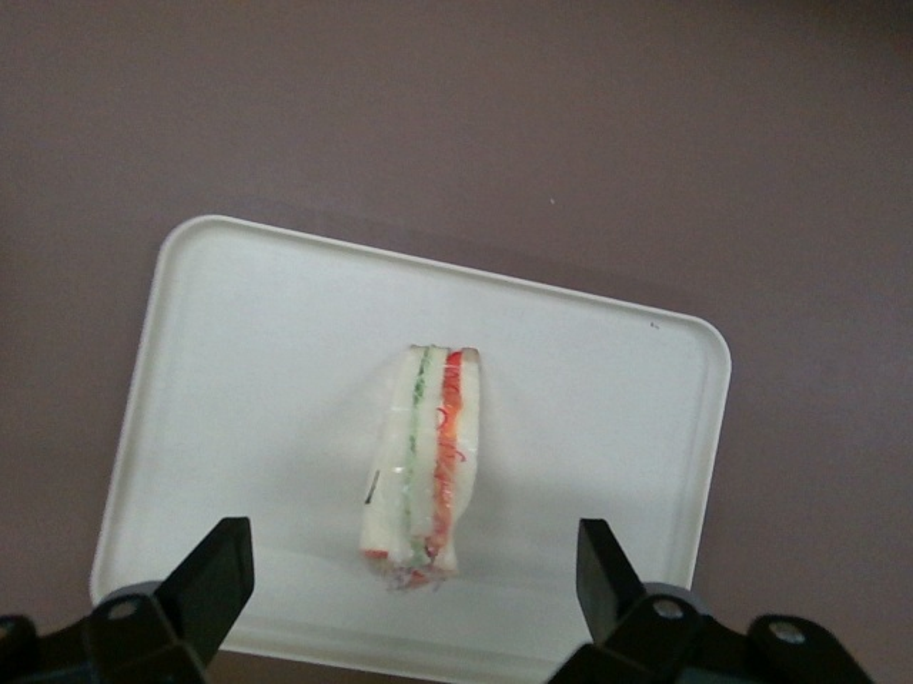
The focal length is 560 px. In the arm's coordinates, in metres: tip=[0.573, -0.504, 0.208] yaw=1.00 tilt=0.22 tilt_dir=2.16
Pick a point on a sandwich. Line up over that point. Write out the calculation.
Sandwich: at (421, 462)
Going straight down, the gripper lands at: (413, 449)
Offset right in the image ≈ 0.004 m
Offset up in the image ≈ -0.007 m
Image right, in the arm's axes = (cos(yaw), sin(yaw)) = (cos(1.00), sin(1.00)) = (0.540, 0.841)
Image up, in the arm's axes = (-sin(yaw), cos(yaw)) = (-0.841, 0.540)
Move = offset right × image right + offset up × image up = 0.004 × (0.540, 0.841) + (-0.007) × (-0.841, 0.540) = (0.008, 0.000) m
Goal = tip + move = (0.573, -0.504) + (0.008, 0.000) = (0.581, -0.504) m
Distance to move = √(0.008² + 0.000²) = 0.008 m
Lined up before the move (within 0.02 m)? 0.008 < 0.02, so yes
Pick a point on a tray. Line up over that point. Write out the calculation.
Tray: at (227, 372)
Going straight down, the gripper lands at: (413, 449)
Offset right in the image ≈ -0.119 m
Offset up in the image ≈ 0.046 m
Image right, in the arm's axes = (cos(yaw), sin(yaw)) = (cos(1.00), sin(1.00)) = (0.540, 0.841)
Image up, in the arm's axes = (-sin(yaw), cos(yaw)) = (-0.841, 0.540)
Move = offset right × image right + offset up × image up = -0.119 × (0.540, 0.841) + 0.046 × (-0.841, 0.540) = (-0.103, -0.075) m
Goal = tip + move = (0.573, -0.504) + (-0.103, -0.075) = (0.470, -0.579) m
Distance to move = √((-0.103)² + (-0.075)²) = 0.127 m
Lined up before the move (within 0.02 m)? 0.127 ≥ 0.02, so no
